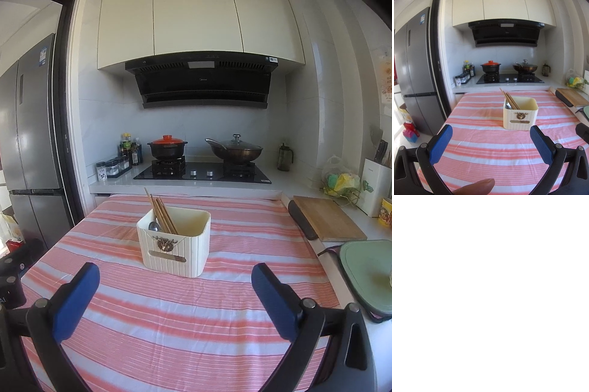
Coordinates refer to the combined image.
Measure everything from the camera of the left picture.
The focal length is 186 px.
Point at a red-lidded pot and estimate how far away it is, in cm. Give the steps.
Position in the image: (167, 146)
Endpoints: (151, 148), (184, 146)
Span in pixels = sqrt((184 - 151)^2 + (148 - 146)^2) = 33 px
True span: about 20.0 cm
Distance = focal length * true span / span in pixels = 186 * 20.0 / 33 = 112.7 cm
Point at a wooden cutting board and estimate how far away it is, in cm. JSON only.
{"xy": [329, 217], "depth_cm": 48.0}
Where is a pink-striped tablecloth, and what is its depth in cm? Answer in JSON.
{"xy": [178, 316], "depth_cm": 33.0}
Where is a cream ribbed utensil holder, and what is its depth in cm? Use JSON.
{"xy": [175, 242], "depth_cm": 39.1}
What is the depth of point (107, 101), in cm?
104.5
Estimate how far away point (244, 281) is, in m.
0.400
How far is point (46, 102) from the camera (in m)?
0.734
